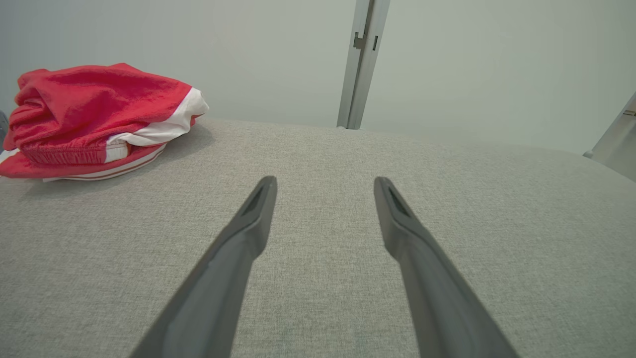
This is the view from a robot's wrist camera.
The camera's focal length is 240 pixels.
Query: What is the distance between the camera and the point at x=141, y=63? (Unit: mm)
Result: 594 millimeters.
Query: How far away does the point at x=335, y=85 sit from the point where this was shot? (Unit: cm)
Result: 67 centimeters.
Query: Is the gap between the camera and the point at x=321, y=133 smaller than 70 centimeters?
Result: Yes.
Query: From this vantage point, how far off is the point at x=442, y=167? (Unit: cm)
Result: 35 centimeters.
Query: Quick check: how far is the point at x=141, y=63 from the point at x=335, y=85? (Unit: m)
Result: 0.50 meters.
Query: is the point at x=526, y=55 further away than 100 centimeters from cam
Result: No.
